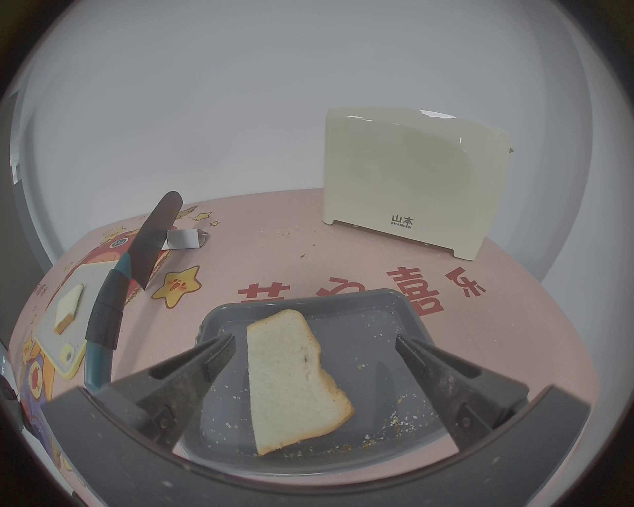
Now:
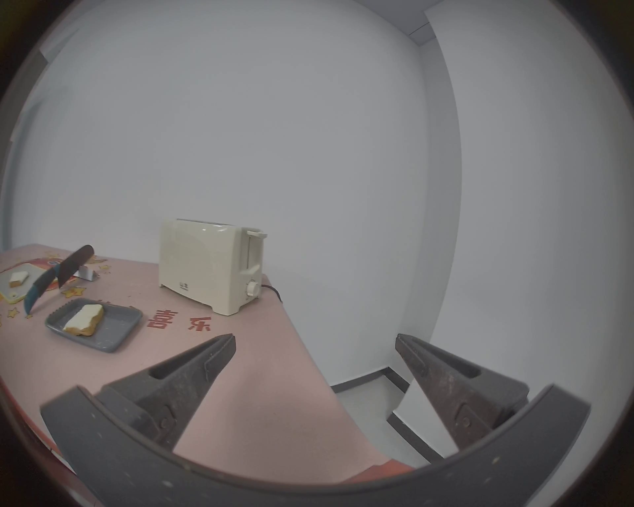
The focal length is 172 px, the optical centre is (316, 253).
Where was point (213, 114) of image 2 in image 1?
out of view
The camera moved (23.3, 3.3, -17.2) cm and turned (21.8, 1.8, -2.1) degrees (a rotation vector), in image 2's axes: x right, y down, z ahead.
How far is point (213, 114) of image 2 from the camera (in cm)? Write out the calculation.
Same point in image 1: out of view, so can't triangulate
Depth by eye ≈ 45.3 cm
